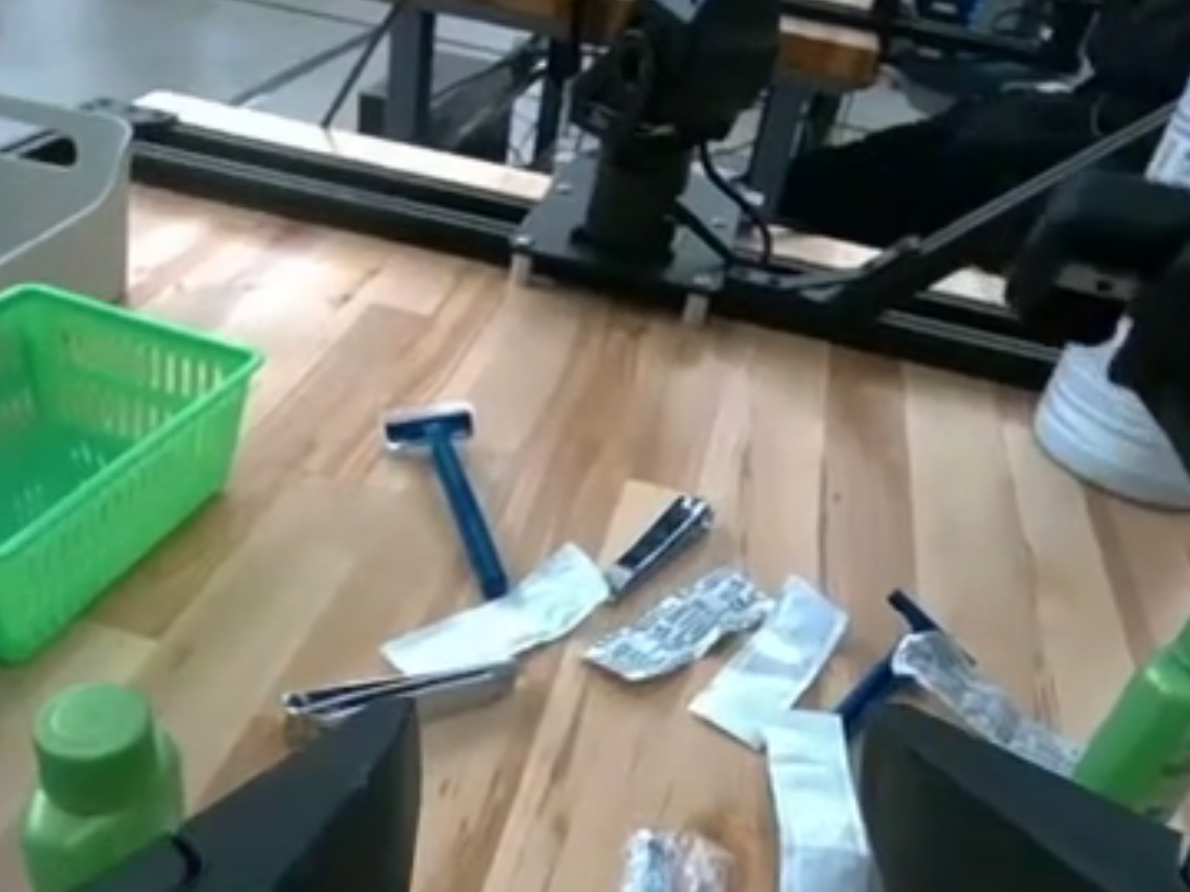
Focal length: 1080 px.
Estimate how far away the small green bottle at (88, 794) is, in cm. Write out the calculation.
Real size ~ 3.0 cm
Endpoints: (31, 794), (183, 794)
Size in the image = 183 - 31 = 152 px
Depth = focal length * real size / size in the image = 1080 * 3.0 / 152 = 21.3 cm
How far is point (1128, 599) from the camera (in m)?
0.471
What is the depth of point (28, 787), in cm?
31.0
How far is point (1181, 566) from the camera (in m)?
0.501
